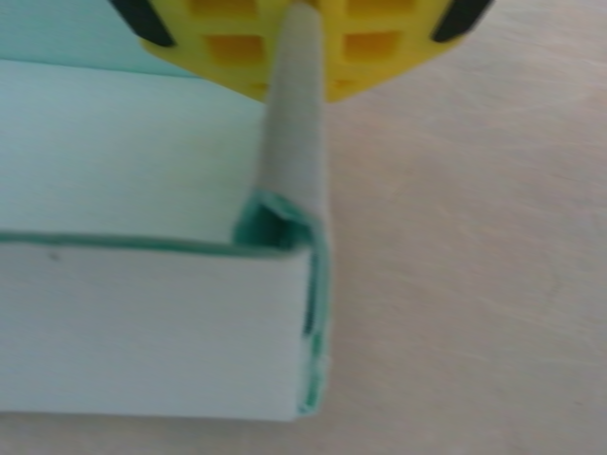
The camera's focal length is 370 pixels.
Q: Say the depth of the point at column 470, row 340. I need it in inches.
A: 2.9 inches
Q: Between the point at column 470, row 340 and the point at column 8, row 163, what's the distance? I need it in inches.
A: 4.4 inches
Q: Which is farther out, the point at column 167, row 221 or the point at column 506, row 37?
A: the point at column 506, row 37
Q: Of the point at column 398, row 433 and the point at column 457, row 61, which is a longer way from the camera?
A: the point at column 457, row 61
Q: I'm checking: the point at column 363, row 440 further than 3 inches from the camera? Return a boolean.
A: false
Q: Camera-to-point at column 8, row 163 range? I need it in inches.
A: 3.5 inches
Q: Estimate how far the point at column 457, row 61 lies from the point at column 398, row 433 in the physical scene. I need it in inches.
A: 5.6 inches
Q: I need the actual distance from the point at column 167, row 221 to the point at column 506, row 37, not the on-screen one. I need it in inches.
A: 6.8 inches
